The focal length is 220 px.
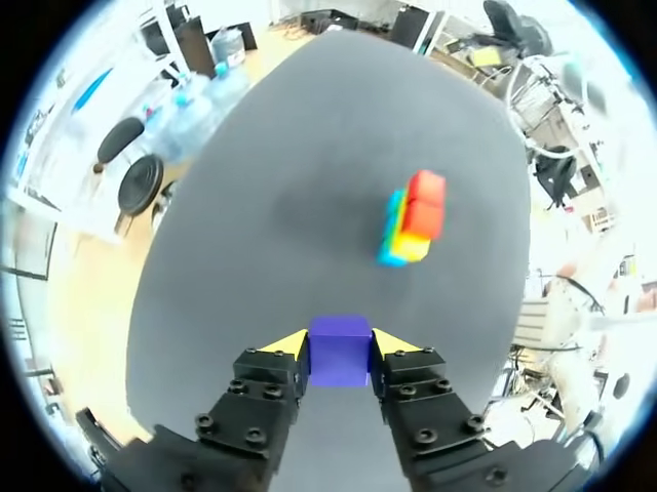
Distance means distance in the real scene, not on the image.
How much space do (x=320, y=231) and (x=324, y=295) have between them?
8.8 centimetres

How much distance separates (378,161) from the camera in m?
0.324

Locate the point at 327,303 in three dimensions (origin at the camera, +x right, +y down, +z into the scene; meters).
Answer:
(-0.014, 0.070, 0.279)

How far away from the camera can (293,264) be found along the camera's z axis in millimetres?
283

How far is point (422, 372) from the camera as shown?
0.068 m

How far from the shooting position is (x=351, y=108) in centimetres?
34.0

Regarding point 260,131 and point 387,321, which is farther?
point 260,131

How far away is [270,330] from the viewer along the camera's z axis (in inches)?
10.41

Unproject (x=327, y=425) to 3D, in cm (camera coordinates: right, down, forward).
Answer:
(-1.6, 26.4, 24.6)

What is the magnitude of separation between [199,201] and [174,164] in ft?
4.013

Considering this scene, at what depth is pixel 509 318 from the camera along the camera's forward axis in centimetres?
30.8

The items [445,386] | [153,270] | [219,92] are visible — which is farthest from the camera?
[219,92]

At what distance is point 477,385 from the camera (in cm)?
28.0

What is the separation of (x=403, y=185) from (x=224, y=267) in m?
0.296

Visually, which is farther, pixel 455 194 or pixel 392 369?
pixel 455 194

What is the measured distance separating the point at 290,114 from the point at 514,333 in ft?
1.984

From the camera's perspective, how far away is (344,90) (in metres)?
0.347

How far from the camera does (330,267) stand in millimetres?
288

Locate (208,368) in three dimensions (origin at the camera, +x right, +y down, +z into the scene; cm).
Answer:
(-19.1, 17.4, 24.1)

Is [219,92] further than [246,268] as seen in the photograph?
Yes

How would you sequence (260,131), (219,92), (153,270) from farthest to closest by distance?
(219,92) > (260,131) > (153,270)

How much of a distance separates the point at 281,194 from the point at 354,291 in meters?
0.171

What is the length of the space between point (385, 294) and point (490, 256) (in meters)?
0.217
